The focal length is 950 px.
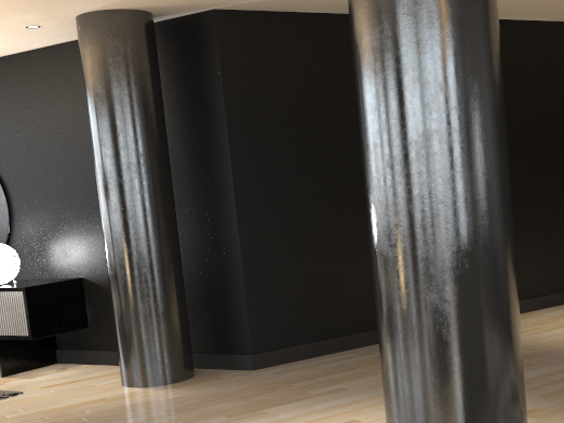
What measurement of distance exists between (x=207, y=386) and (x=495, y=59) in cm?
400

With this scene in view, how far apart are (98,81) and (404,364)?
13.9ft

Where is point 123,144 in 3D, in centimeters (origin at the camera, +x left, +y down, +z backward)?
(113, -47, -710)

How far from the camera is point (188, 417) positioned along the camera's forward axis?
6013mm

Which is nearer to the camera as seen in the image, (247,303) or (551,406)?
(551,406)

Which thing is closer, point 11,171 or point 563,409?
point 563,409

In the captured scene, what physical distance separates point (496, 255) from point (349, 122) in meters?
4.45

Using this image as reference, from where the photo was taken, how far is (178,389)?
6951 millimetres

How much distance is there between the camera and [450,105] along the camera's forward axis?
344 cm

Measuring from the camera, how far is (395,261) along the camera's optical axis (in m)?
3.54

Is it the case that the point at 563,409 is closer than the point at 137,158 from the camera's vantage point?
Yes

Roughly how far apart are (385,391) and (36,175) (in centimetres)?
563

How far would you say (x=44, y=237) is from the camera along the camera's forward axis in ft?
28.5

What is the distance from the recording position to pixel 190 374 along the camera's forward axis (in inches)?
288

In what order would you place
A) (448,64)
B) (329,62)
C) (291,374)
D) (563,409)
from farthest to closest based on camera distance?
(329,62)
(291,374)
(563,409)
(448,64)

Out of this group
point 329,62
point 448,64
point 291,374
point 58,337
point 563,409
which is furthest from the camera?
point 58,337

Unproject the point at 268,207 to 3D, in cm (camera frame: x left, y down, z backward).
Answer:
(10, -3, -749)

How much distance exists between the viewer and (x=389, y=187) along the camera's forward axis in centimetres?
354

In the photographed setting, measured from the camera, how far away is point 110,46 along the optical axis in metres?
7.08

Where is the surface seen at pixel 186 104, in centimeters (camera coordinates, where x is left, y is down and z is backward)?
(72, -82, -756)

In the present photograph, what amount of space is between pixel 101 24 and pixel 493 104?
416 cm

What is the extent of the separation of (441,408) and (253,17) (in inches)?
183

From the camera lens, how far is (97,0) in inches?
266
